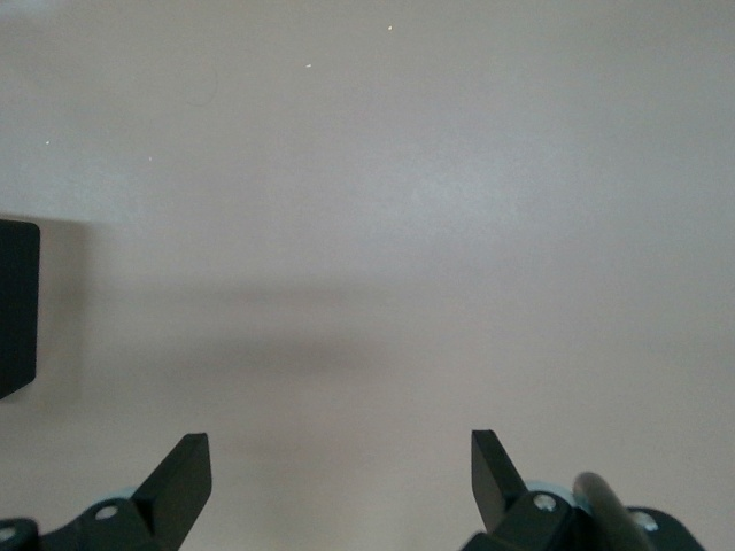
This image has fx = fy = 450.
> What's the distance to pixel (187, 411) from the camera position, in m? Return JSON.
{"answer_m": 0.618}
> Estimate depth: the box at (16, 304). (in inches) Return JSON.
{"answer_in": 22.1}
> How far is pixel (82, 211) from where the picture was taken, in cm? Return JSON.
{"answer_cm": 59.5}
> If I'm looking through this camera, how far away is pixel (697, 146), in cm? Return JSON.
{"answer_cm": 57.0}
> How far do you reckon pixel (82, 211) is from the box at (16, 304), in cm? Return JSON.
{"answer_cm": 14.2}
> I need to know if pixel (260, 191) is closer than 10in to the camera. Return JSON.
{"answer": false}
